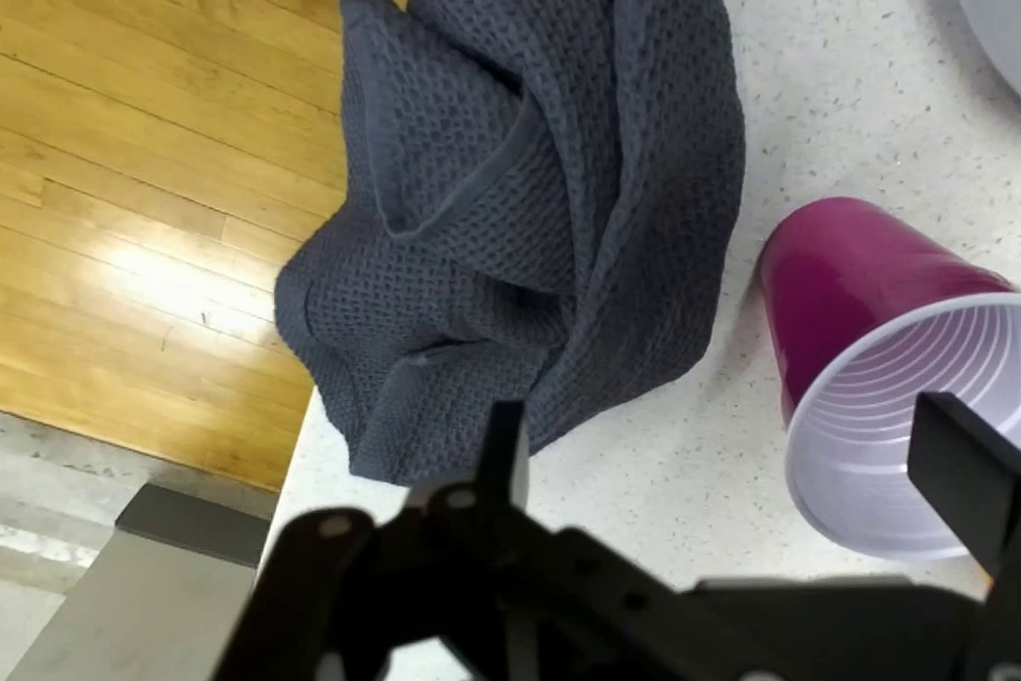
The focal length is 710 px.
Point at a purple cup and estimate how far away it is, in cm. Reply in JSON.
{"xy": [898, 321], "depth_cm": 17.7}
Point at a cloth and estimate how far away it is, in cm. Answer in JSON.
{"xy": [507, 272], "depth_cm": 23.8}
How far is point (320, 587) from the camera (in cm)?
9.1
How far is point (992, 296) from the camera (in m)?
0.173
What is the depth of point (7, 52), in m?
1.046
